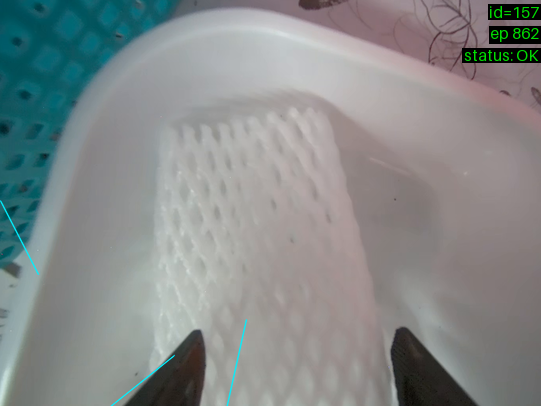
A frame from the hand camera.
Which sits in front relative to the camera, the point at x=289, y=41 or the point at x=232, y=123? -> point at x=289, y=41
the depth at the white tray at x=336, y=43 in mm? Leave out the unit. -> 75
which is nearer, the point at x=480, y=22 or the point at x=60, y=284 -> point at x=60, y=284
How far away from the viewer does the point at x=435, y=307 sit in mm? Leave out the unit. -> 130
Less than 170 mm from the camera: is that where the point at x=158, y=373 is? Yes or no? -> yes
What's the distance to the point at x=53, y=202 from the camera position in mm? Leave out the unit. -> 73
